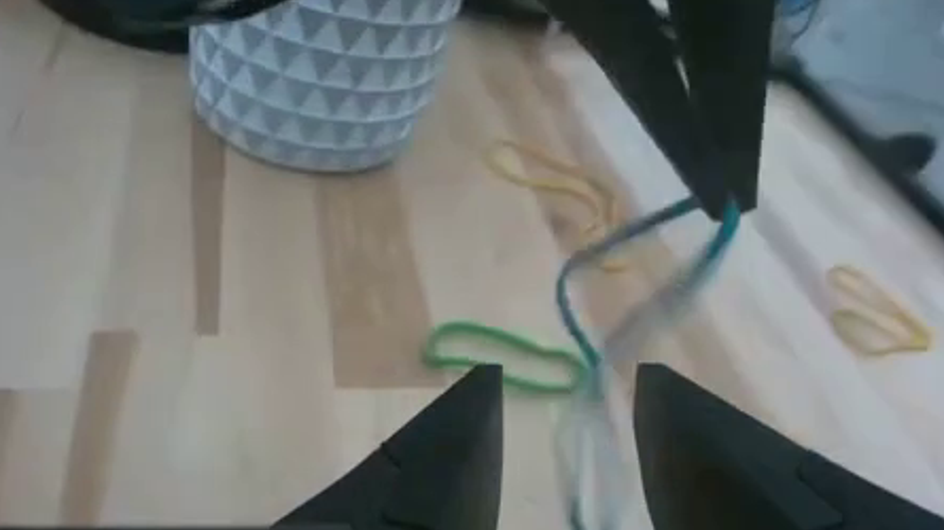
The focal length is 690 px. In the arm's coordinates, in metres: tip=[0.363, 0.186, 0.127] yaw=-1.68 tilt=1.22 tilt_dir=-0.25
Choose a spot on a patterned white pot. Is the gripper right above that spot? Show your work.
Patterned white pot: at (323, 66)
Where the gripper would land: below the image
Offset right in the image ~ -0.070 m
Offset up in the image ~ 0.233 m
Image right, in the arm's axes = (cos(yaw), sin(yaw)) = (cos(-1.68), sin(-1.68)) = (-0.109, -0.994)
Image up, in the arm's axes = (-sin(yaw), cos(yaw)) = (0.994, -0.109)
Move = offset right * image right + offset up * image up = -0.070 * (-0.109, -0.994) + 0.233 * (0.994, -0.109) = (0.239, 0.044) m
Target = tip + move = (0.363, 0.186) + (0.239, 0.044) = (0.602, 0.230) m
Distance to move = sqrt(0.239**2 + 0.044**2) = 0.243 m
Lined up (within 0.02 m)? 0.243 >= 0.02, so no
